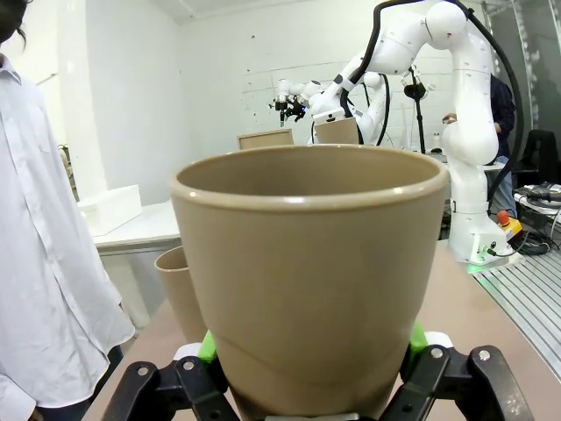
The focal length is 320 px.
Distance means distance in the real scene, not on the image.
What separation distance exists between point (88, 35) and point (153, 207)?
1311mm

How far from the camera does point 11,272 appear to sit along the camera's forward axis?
0.383m

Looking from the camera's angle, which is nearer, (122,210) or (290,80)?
(122,210)

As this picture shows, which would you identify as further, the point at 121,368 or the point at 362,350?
the point at 121,368

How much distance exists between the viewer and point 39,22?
1614mm

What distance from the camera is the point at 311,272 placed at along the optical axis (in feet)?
0.198

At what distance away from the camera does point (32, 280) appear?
16.51 inches

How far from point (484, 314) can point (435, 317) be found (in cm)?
8.1

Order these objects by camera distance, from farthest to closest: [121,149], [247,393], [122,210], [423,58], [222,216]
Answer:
1. [423,58]
2. [121,149]
3. [122,210]
4. [247,393]
5. [222,216]

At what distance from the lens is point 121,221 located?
4.444ft

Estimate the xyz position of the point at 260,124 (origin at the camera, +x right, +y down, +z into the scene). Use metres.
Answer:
(-0.228, -1.045, 3.528)

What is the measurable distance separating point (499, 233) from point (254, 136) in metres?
1.838

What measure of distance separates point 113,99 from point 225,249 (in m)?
2.355

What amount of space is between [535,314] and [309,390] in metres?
0.735

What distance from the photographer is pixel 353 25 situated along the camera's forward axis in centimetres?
312.4

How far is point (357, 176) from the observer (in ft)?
0.392

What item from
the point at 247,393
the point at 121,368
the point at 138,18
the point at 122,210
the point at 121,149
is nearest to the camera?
the point at 247,393

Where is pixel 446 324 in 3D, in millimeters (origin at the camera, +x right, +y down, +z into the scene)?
(240, 157, 400)

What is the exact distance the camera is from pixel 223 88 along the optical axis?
339.5 centimetres

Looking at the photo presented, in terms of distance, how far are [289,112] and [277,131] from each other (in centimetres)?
18.7

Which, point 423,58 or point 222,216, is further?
point 423,58

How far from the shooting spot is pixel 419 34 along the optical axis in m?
0.657

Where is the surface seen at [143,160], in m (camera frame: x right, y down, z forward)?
(-1.076, -0.428, 2.309)
